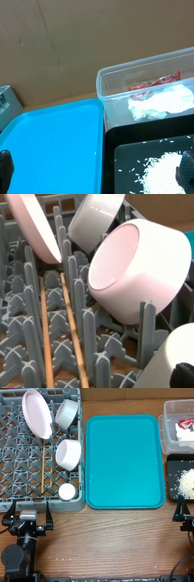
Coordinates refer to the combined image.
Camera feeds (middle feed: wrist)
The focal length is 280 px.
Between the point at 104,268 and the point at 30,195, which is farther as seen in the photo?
the point at 30,195

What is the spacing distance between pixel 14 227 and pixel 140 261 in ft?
1.17

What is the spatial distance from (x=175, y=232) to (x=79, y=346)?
15.4 centimetres

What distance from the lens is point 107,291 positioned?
0.29 meters

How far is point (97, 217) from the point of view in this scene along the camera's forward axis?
410mm

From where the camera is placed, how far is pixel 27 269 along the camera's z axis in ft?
1.06

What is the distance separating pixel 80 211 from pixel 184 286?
0.656 feet

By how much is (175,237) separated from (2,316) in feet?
0.76

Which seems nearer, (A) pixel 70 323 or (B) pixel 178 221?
(A) pixel 70 323

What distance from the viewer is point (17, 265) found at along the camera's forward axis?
460 mm

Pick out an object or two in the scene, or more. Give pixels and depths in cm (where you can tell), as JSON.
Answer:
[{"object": "chopsticks", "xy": [74, 335], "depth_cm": 31.7}, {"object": "bowls", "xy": [138, 268], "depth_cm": 27.3}, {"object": "plate", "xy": [28, 203]}]

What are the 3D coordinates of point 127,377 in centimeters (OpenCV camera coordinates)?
(2.5, 7.6, 25.9)

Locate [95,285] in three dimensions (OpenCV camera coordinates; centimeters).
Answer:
(-0.3, -0.6, 31.3)

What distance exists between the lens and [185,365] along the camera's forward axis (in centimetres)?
9.8

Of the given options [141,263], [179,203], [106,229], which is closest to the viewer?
[141,263]

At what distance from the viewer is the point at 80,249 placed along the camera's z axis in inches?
19.15

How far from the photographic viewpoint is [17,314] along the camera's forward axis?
383 millimetres

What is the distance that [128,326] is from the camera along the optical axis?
0.34 m
